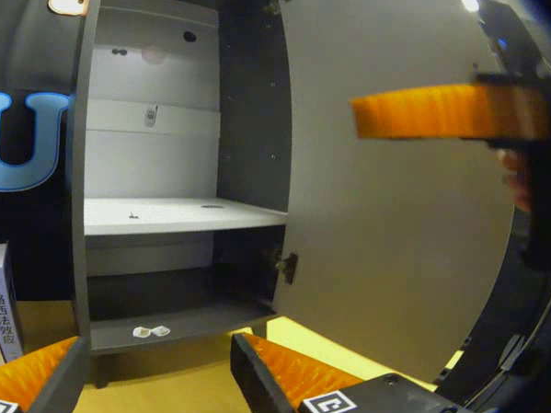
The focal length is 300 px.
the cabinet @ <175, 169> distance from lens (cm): 65
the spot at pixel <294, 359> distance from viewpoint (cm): 12
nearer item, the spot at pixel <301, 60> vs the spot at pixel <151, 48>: spot at pixel <301, 60>
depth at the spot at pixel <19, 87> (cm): 48
